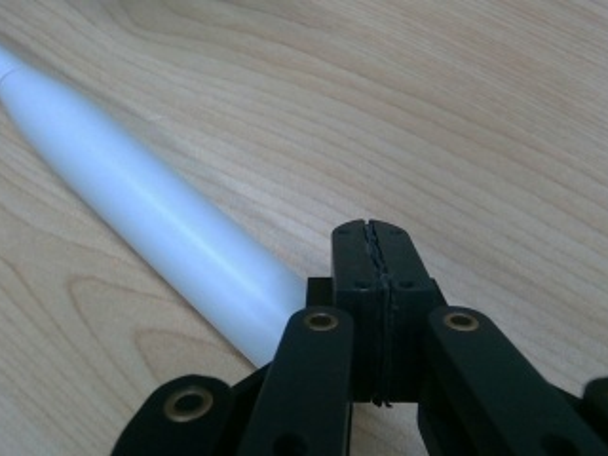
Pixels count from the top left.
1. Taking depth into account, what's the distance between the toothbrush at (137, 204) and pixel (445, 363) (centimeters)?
I'd say 10.2cm.
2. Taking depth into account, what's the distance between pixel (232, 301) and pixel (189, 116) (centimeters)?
I'd say 8.7cm.
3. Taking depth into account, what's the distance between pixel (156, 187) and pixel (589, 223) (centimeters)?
I'd say 14.3cm.
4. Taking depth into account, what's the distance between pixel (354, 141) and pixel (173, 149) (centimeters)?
I'd say 6.4cm.
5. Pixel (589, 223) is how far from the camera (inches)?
That's 5.2in.
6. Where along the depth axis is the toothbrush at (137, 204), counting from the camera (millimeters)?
Estimated at 129mm.
